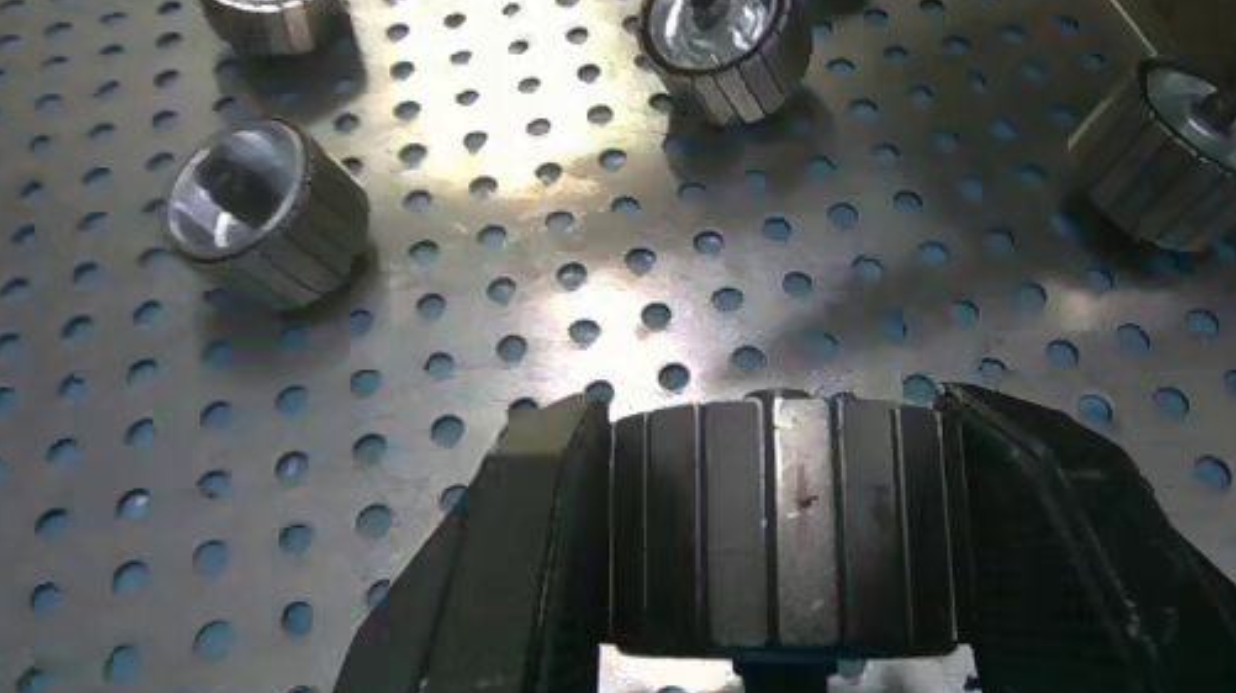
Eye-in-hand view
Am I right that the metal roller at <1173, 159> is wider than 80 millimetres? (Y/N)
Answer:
N.
